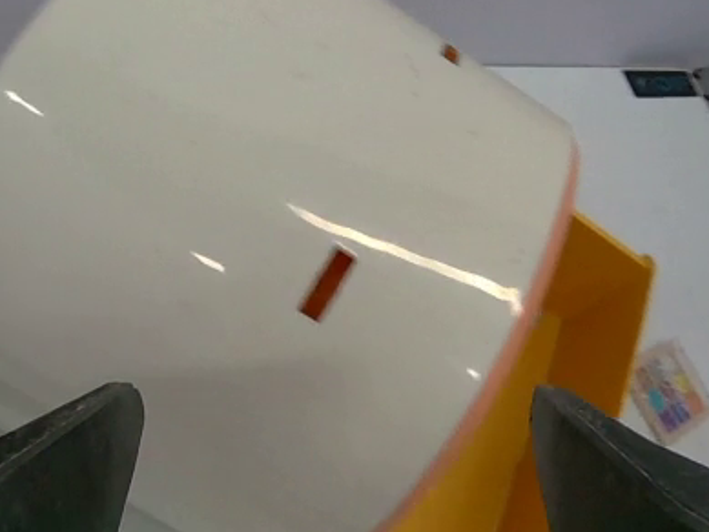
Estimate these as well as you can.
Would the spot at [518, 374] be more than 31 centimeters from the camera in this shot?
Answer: yes
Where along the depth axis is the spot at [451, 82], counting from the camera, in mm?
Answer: 257 millimeters
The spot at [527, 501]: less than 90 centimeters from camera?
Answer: yes
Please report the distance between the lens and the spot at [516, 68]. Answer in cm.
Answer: 68.0 centimeters
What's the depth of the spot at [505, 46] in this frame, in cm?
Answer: 64.4 centimeters
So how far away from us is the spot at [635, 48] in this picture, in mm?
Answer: 727 millimeters
